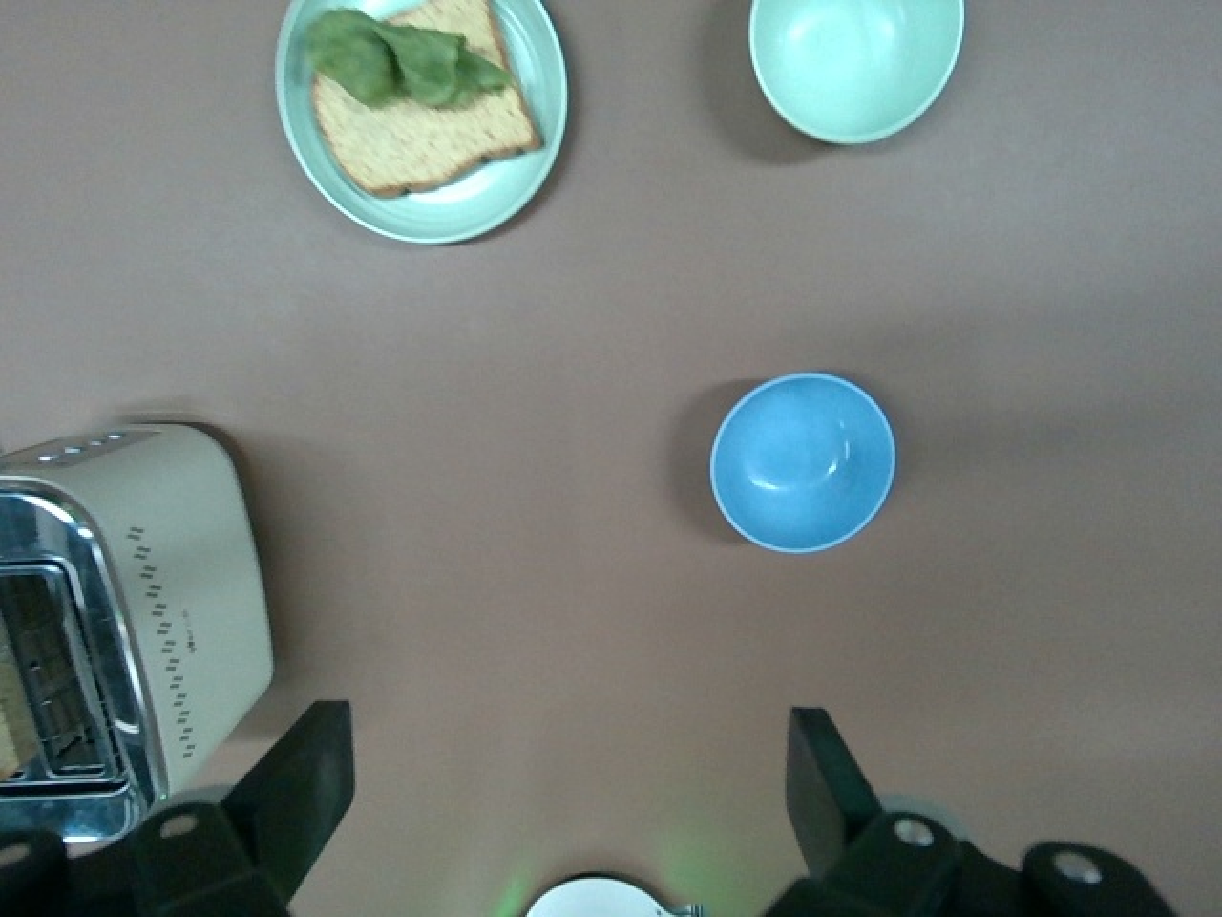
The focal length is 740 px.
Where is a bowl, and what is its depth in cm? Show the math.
Pixel: (804, 449)
Opposite edges: (711, 463), (894, 463)
Size in the image = 894 - 711 = 183 px
Actual size ~ 13.3 cm
Distance from the camera = focal length * actual size / size in the image = 740 * 13.3 / 183 = 53.8 cm
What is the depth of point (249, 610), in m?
0.584
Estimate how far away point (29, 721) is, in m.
0.469
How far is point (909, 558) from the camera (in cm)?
61.4
